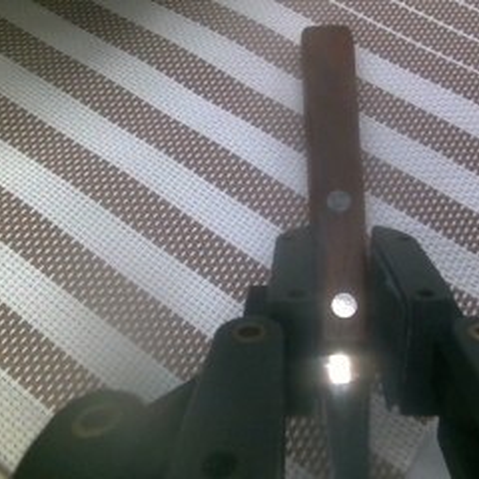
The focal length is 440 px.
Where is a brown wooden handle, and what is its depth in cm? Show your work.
Location: (336, 192)
Endpoints: (310, 187), (362, 184)
Span in pixels = sqrt((362 - 310)^2 + (187 - 184)^2) = 52 px
Physical span ≈ 1.2 cm
Distance from the camera = focal length * physical span / span in pixels = 440 * 1.2 / 52 = 10.2 cm
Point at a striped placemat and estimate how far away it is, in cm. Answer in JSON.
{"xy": [92, 162], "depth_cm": 12.3}
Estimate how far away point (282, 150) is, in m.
0.125
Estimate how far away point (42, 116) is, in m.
0.129
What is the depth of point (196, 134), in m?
0.127
